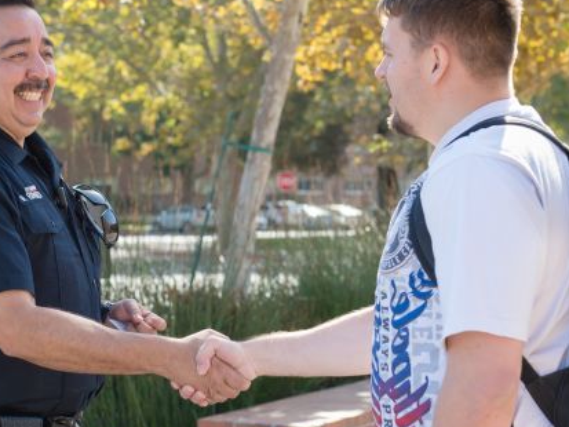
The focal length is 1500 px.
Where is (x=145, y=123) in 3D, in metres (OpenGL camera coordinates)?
(-3.95, 2.56, -42.47)

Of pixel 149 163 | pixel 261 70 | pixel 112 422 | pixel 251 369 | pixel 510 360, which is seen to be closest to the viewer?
pixel 510 360

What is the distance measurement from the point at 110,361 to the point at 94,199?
0.63 m

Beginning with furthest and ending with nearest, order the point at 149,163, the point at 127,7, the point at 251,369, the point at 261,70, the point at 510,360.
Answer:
the point at 261,70, the point at 127,7, the point at 149,163, the point at 251,369, the point at 510,360

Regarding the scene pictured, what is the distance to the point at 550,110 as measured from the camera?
42.4m

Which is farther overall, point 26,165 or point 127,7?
point 127,7

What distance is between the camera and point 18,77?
3598 mm

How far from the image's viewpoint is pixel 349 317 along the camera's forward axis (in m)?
3.39

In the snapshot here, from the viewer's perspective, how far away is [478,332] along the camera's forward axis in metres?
2.46

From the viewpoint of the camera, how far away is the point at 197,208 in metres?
10.1

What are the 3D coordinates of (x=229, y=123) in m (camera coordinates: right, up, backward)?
(-0.39, 0.65, -10.74)

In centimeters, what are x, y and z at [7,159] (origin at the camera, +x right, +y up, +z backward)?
(-66, 13, -353)

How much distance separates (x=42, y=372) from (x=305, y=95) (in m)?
41.7

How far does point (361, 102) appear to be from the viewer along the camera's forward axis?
1424 inches

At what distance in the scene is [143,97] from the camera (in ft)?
125

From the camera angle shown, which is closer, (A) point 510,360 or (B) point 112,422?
(A) point 510,360

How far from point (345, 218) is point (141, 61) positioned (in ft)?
88.7

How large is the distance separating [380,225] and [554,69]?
17.0 ft

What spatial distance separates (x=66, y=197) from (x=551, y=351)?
1.54 m

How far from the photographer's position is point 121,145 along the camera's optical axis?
11.0 meters

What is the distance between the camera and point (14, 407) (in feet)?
11.2

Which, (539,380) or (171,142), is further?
(171,142)

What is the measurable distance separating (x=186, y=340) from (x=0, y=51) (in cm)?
83
